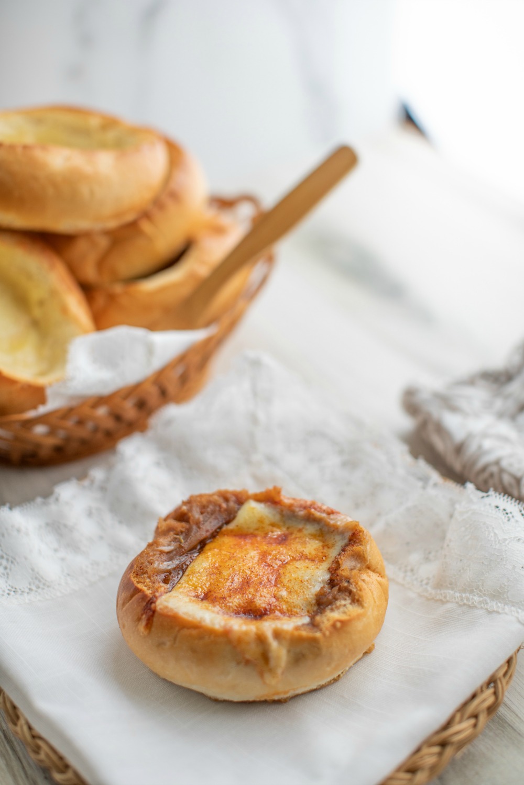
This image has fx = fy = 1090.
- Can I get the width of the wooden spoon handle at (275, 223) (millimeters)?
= 14
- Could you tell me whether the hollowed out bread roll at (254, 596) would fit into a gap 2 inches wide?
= no
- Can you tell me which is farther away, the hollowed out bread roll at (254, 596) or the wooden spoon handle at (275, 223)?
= wooden spoon handle
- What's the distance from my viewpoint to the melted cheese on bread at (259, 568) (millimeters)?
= 406
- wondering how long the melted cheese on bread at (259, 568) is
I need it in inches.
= 2.9
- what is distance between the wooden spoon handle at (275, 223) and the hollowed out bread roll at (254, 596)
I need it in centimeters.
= 22.5
